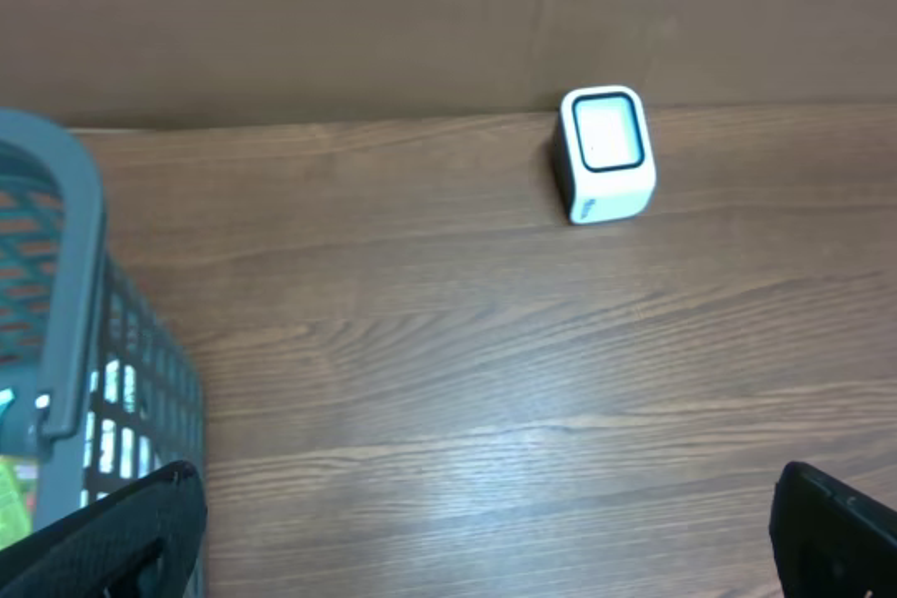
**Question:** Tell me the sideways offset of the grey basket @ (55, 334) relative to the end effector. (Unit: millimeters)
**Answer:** Best guess: 180 millimeters left.

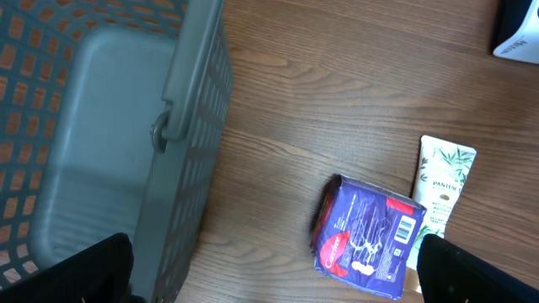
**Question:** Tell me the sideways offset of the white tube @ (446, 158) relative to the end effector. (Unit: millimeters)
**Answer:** Best guess: 249 millimeters right.

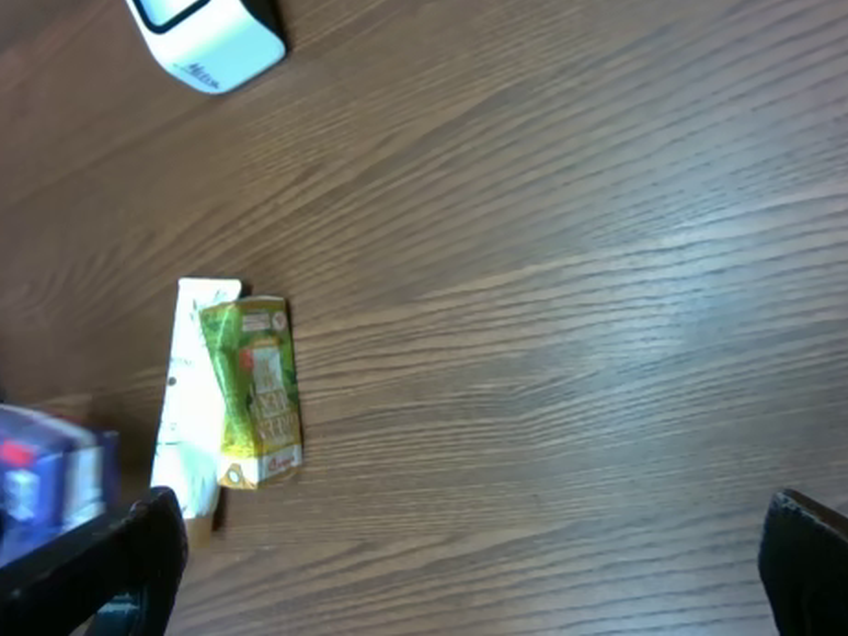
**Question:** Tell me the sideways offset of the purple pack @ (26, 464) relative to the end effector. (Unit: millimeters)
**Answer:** Best guess: 310 millimeters left.

